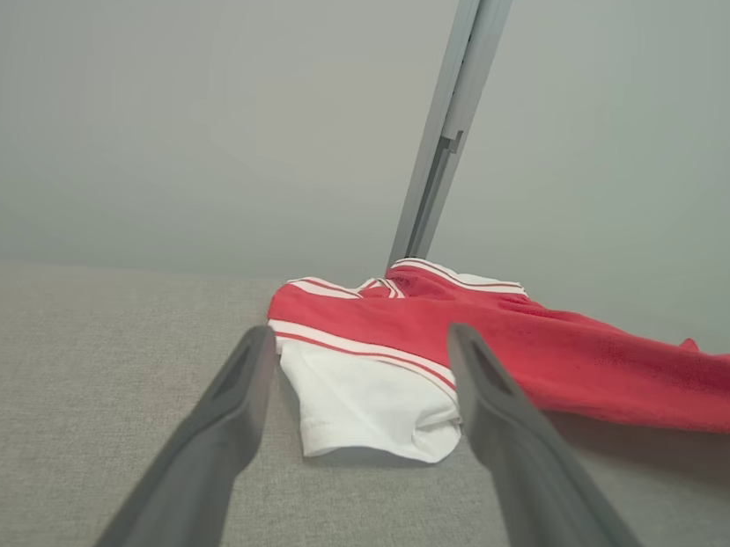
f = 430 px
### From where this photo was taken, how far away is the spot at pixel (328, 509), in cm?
19.4

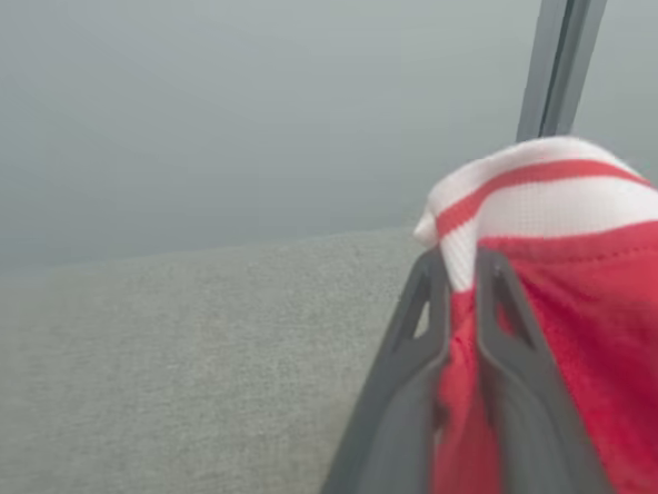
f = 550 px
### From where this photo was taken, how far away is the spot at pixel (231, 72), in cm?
48.6

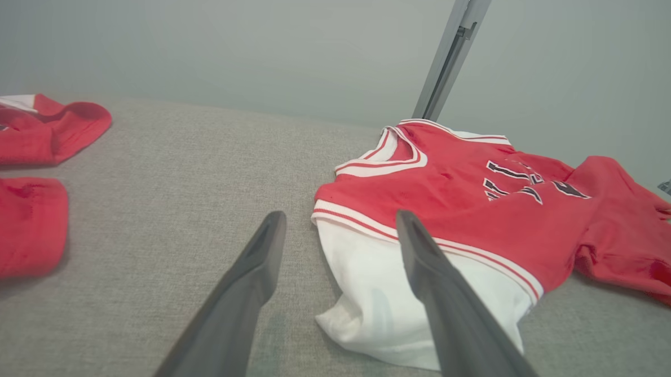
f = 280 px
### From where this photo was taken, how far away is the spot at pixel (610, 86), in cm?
65.5

